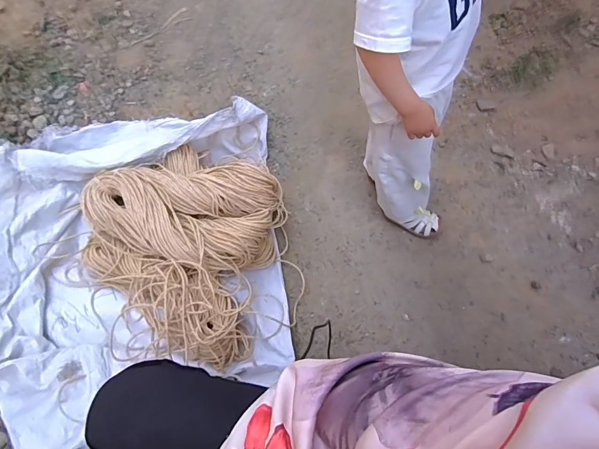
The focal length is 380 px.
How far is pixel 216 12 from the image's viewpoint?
58.62 inches

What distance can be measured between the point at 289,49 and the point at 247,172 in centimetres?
69.2

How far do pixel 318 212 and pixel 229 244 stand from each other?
310mm

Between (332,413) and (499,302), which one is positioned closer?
(332,413)

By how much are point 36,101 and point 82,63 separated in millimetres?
202

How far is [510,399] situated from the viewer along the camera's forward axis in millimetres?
185

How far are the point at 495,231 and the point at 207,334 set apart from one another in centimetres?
78.5

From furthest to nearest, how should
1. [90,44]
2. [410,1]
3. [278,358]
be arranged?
[90,44] → [278,358] → [410,1]

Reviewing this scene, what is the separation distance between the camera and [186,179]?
0.955m

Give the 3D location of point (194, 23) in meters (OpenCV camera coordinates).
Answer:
(-0.391, -0.758, 1.462)

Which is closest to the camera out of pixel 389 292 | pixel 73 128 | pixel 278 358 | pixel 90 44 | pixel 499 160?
pixel 278 358

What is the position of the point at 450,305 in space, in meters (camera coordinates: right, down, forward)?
(0.387, 0.207, 0.929)

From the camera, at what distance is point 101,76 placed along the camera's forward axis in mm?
1333

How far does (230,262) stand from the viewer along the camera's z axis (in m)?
0.906

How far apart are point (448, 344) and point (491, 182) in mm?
497

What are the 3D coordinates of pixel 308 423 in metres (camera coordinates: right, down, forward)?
(0.007, 0.142, 0.269)

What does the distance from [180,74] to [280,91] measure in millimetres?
360

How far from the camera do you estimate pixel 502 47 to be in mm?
1237

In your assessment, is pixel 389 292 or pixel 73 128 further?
pixel 73 128

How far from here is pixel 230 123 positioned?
1061 mm

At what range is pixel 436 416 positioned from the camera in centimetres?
20.6

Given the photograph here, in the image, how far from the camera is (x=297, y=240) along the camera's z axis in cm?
104.3

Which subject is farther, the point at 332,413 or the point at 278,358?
the point at 278,358
